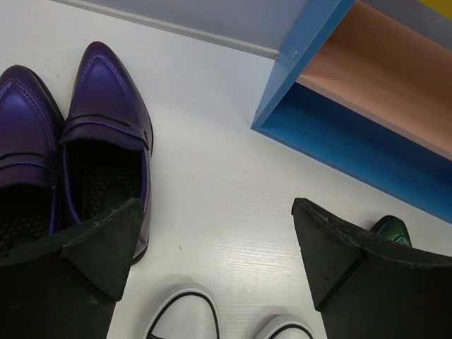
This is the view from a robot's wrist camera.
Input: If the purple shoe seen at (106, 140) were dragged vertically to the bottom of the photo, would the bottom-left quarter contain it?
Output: Yes.
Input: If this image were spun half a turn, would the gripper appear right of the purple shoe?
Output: No.
